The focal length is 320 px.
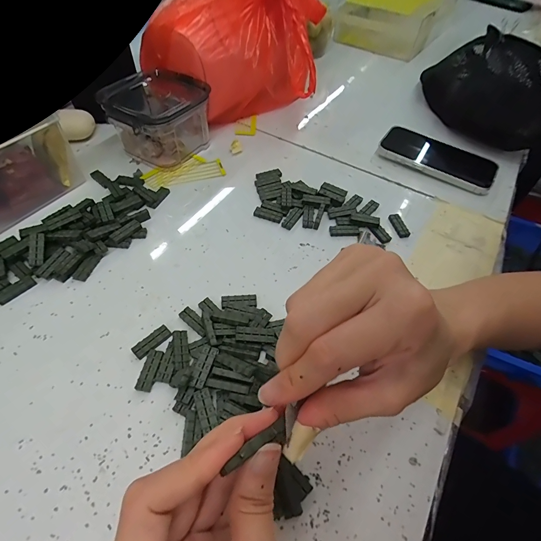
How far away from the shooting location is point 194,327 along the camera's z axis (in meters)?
0.275

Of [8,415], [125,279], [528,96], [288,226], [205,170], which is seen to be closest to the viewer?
[8,415]

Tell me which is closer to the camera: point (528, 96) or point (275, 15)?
point (275, 15)

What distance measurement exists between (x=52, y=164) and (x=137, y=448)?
31.8 cm

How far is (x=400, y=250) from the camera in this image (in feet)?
1.136

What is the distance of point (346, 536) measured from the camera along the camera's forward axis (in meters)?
0.199

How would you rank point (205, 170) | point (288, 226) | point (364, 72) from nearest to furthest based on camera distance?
point (288, 226) → point (205, 170) → point (364, 72)

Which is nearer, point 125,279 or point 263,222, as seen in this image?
point 125,279

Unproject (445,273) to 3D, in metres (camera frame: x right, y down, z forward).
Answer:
(0.176, 0.004, 0.321)

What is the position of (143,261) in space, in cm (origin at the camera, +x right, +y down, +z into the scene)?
(-12.7, -0.9, 32.0)

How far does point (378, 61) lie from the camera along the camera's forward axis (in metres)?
0.665

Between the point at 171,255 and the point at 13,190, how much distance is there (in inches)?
7.42

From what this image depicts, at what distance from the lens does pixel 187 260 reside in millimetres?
324

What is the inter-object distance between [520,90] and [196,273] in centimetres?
55.9

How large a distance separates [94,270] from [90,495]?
0.188m

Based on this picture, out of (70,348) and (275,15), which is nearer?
(70,348)

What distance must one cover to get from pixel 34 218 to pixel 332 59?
2.147 ft

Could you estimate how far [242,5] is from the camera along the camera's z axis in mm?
407

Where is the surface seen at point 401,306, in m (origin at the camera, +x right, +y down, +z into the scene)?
(0.051, 0.014, 0.124)

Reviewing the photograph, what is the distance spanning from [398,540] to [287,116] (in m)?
0.510

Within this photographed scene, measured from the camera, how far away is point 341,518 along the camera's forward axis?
0.204 m

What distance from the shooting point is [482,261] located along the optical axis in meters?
0.336

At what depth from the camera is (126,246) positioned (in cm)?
32.9
